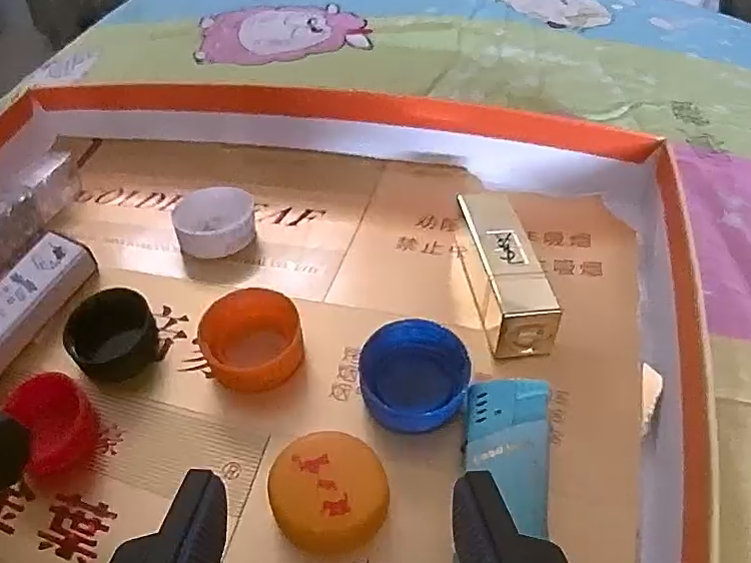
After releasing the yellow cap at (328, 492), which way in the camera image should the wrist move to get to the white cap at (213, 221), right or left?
left
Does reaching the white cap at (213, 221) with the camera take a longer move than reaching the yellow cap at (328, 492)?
yes
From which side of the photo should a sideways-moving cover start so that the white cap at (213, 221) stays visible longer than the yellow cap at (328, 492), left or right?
right
